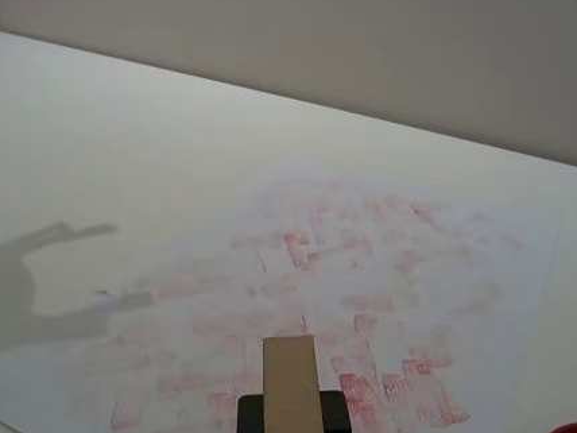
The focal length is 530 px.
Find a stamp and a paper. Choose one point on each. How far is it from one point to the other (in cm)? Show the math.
Stamp: pixel (291, 409), depth ≈ 15.8 cm
Paper: pixel (360, 287), depth ≈ 28.9 cm
Gap across the image ≈ 5.1 cm
Depth gap = 28.9 - 15.8 = 13.1 cm
Straight-line distance = √(gap across the image² + depth gap²) = √(5.1² + 13.1²) = 14.1 cm
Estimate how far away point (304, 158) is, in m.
0.431
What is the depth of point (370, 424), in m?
0.212
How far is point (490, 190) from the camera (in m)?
0.397
